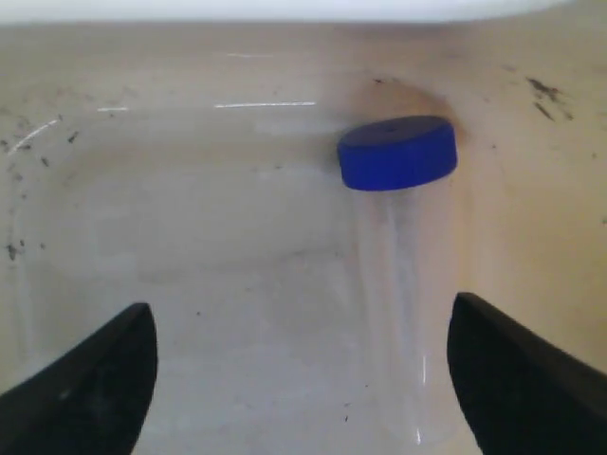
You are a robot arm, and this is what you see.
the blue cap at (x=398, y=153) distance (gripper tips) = 0.053 m
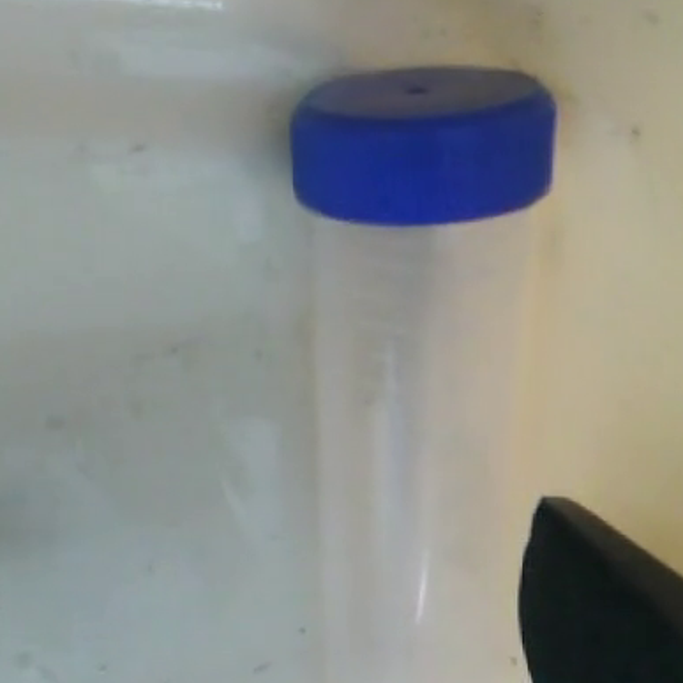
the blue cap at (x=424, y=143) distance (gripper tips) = 0.060 m
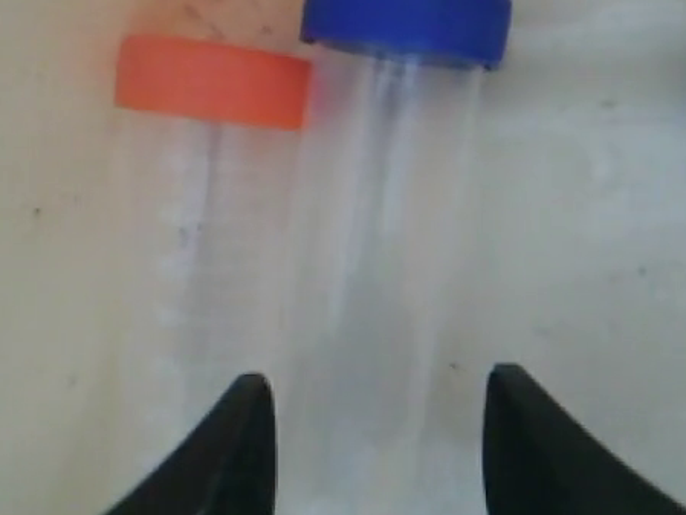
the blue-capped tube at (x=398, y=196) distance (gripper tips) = 0.043 m
